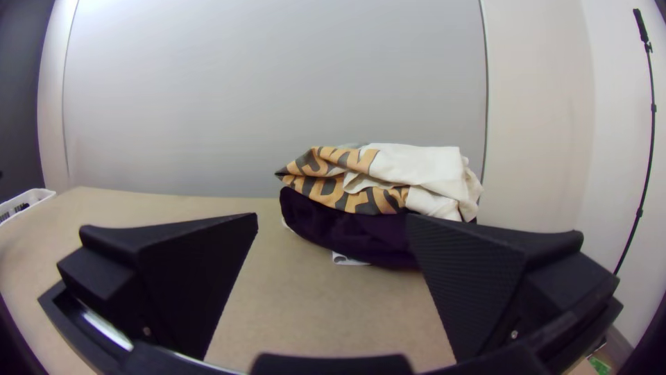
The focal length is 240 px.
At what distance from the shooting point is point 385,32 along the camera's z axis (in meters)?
0.606

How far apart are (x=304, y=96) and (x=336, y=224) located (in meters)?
0.418

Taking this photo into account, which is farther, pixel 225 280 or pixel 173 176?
pixel 173 176

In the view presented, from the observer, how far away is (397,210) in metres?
0.291

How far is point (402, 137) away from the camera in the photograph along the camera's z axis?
673mm

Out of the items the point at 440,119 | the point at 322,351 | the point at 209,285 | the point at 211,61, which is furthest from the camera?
the point at 440,119

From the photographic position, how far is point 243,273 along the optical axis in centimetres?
28.1

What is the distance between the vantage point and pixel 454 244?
67mm

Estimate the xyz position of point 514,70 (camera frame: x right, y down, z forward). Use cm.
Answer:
(65.6, -32.2, 63.6)

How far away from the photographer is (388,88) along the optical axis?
64.2 cm

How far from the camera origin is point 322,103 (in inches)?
25.23

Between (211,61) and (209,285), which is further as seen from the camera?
(211,61)

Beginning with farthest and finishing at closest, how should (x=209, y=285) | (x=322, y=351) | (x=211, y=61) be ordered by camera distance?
(x=211, y=61) → (x=322, y=351) → (x=209, y=285)

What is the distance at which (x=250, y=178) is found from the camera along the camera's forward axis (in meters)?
0.673

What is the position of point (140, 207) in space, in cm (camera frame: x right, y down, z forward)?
(-48.3, 12.0, 44.2)

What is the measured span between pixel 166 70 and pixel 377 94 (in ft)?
2.185

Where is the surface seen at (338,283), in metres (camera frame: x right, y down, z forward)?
(0.006, 0.157, 0.272)

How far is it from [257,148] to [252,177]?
3.50 inches

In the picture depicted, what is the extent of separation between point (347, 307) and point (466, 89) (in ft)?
2.312

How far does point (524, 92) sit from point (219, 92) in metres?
1.011

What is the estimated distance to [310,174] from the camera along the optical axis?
0.370 m

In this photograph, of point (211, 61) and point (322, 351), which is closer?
point (322, 351)

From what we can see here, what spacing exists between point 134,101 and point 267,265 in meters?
0.752
